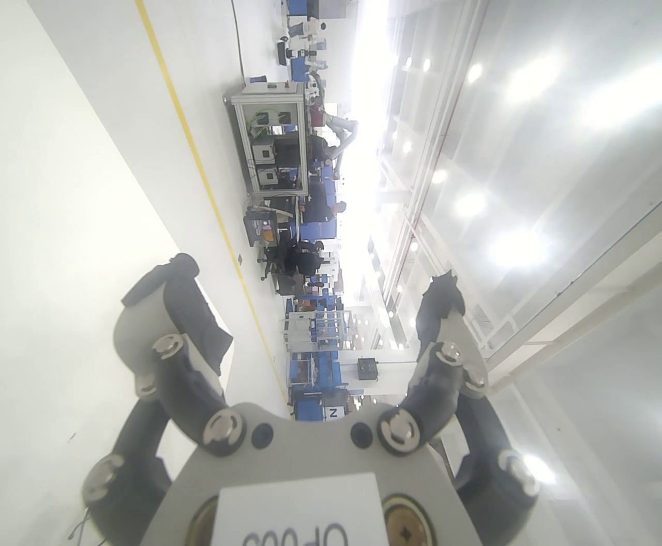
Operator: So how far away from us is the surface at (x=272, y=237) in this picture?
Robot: 355.8cm, roughly.
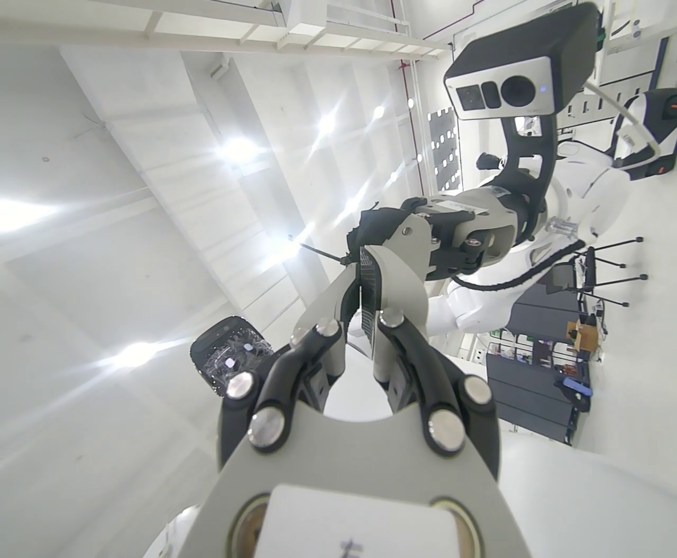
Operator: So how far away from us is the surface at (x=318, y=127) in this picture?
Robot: 476.2cm, roughly.
